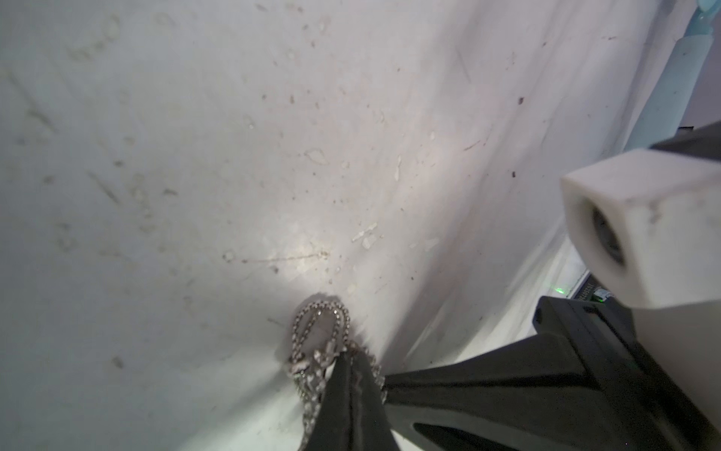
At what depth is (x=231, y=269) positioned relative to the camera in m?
0.07

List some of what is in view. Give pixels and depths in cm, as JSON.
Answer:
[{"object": "silver watch", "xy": [323, 336], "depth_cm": 9.3}]

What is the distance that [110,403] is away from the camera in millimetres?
64

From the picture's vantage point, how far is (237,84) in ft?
0.20

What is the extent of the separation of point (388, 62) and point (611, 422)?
125mm

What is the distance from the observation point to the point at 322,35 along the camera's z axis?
6.8cm

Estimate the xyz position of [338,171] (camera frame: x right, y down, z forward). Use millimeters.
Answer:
(-5, -15, 81)

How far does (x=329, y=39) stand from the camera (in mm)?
69

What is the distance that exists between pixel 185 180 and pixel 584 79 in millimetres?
213

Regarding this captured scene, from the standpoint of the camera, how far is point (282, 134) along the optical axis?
6.9 cm

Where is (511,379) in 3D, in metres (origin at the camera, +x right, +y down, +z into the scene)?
(0.061, 0.057, 0.098)

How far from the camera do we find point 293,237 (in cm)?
7.9

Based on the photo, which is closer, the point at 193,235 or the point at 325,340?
the point at 193,235

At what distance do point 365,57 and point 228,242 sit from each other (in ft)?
0.21

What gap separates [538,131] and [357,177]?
0.12 meters

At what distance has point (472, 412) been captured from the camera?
3.68 inches
